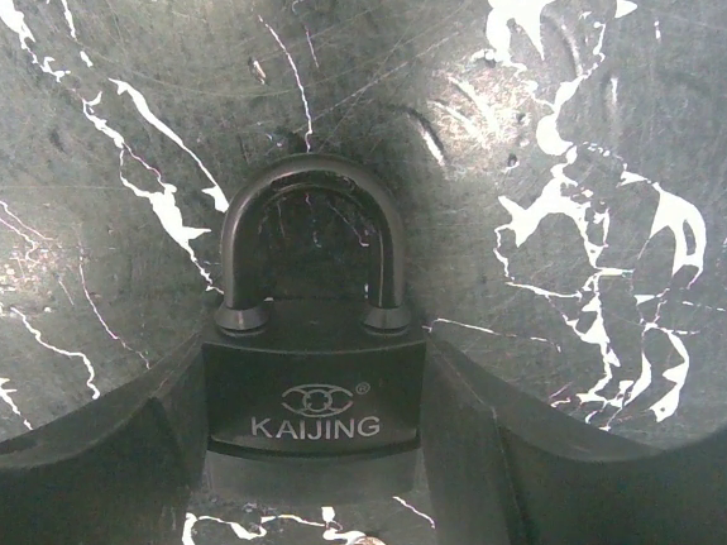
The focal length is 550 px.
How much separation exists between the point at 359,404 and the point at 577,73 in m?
0.088

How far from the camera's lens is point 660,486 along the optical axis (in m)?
0.047

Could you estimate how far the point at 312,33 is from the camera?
113 mm

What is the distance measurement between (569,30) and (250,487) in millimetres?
129

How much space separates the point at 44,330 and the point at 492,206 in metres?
0.122

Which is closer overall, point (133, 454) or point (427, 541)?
point (133, 454)

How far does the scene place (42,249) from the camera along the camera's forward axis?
0.430 ft

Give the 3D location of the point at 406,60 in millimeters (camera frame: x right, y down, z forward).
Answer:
(9, -45, 118)

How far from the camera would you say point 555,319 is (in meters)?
0.154

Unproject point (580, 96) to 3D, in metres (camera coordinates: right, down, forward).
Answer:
(0.048, -0.039, 0.125)

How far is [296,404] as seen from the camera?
0.417ft

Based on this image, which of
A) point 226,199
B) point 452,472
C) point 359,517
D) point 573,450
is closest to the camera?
point 573,450

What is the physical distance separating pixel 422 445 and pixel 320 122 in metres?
0.081

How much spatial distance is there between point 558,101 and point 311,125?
0.055m

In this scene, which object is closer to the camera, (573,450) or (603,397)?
(573,450)

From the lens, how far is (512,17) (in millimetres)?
115

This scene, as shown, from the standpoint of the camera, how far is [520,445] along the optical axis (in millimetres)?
73

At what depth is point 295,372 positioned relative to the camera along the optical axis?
124 mm

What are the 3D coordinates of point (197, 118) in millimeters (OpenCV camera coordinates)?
(-37, -34, 119)

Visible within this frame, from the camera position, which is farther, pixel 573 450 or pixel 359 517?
pixel 359 517

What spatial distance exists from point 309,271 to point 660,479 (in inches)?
4.04

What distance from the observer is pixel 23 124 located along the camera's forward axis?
116 mm

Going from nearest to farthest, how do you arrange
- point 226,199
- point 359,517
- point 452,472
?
point 452,472
point 226,199
point 359,517
